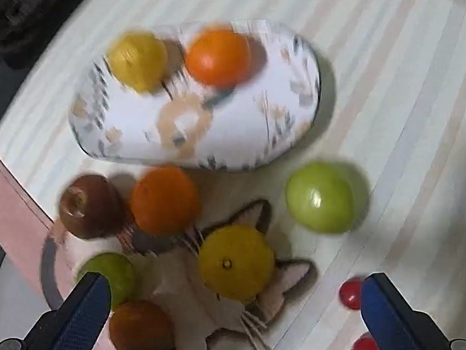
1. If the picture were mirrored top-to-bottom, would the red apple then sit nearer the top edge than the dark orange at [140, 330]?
No.
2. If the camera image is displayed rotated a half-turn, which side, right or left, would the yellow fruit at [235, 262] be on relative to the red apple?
Left.
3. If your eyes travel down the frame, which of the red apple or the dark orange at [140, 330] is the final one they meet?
The dark orange.
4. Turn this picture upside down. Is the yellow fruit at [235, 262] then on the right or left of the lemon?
Left.
